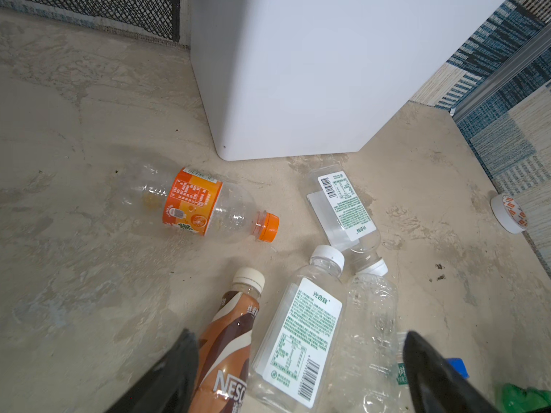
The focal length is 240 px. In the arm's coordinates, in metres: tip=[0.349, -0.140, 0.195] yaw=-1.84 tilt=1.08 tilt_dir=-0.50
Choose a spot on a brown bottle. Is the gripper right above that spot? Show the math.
Brown bottle: pixel (226, 339)
Where the gripper would land: (233, 357)
Error right in the image ≈ -0.006 m
Error up in the image ≈ 0.012 m
Image right, in the arm's axes = (cos(yaw), sin(yaw)) = (cos(-1.84), sin(-1.84)) = (-0.266, -0.964)
Image up, in the arm's axes = (-sin(yaw), cos(yaw)) = (0.964, -0.266)
Move = error right * image right + error up * image up = -0.006 * (-0.266, -0.964) + 0.012 * (0.964, -0.266) = (0.013, 0.003) m
Target = tip + move = (0.349, -0.140) + (0.013, 0.003) = (0.362, -0.137) m
Distance to move = sqrt(0.013^2 + 0.003^2) = 0.013 m
Lined up (within 0.02 m)? 0.013 < 0.02, so yes
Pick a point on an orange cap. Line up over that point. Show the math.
Orange cap: pixel (272, 220)
Where the gripper would land: (233, 357)
Error right in the image ≈ 0.026 m
Error up in the image ≈ 0.123 m
Image right, in the arm's axes = (cos(yaw), sin(yaw)) = (cos(-1.84), sin(-1.84)) = (-0.266, -0.964)
Image up, in the arm's axes = (-sin(yaw), cos(yaw)) = (0.964, -0.266)
Move = error right * image right + error up * image up = 0.026 * (-0.266, -0.964) + 0.123 * (0.964, -0.266) = (0.112, -0.058) m
Target = tip + move = (0.349, -0.140) + (0.112, -0.058) = (0.461, -0.198) m
Distance to move = sqrt(0.112^2 + (-0.058)^2) = 0.126 m
Lined up before moving (within 0.02 m)? 0.126 >= 0.02, so no
